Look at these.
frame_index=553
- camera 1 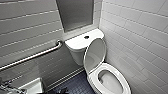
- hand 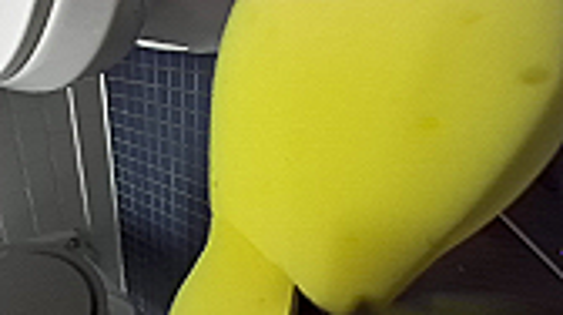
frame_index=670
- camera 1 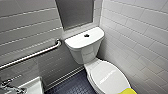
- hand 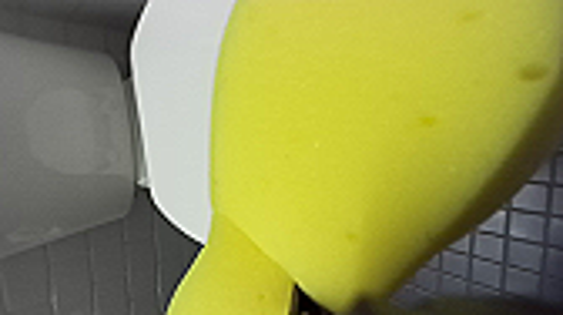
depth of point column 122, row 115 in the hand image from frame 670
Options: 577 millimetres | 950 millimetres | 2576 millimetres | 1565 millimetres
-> 577 millimetres
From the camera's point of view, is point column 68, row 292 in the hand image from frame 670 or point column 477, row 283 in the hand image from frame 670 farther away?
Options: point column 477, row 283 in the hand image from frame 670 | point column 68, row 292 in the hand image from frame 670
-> point column 68, row 292 in the hand image from frame 670
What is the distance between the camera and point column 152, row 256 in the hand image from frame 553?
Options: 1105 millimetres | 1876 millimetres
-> 1105 millimetres
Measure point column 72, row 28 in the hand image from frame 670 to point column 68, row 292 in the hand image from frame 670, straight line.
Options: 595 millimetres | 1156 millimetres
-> 595 millimetres
